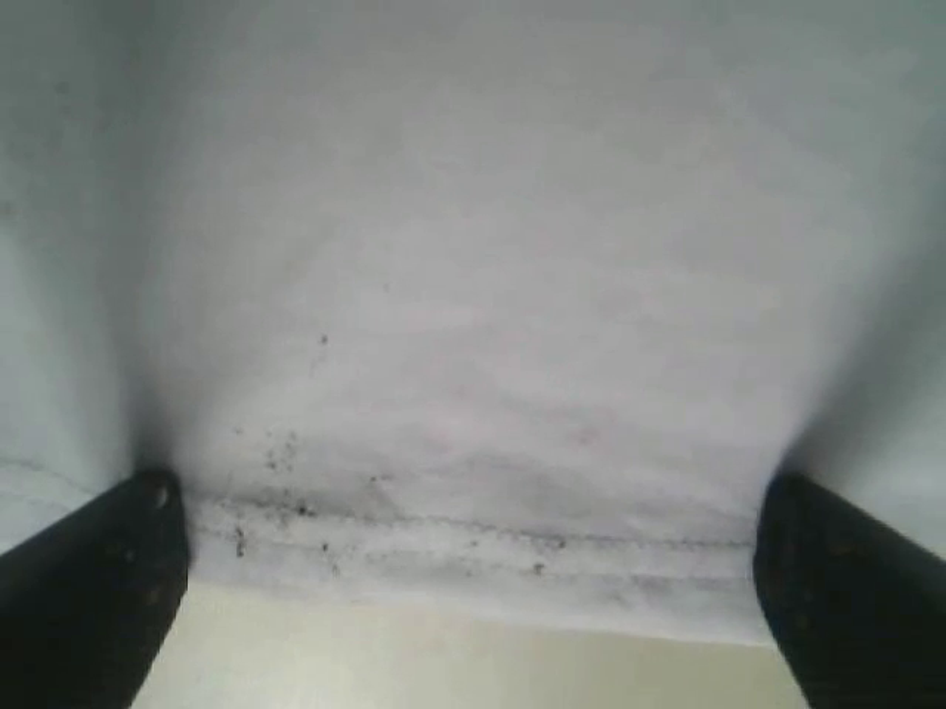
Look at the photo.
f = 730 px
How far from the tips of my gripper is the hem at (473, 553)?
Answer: About 6 millimetres.
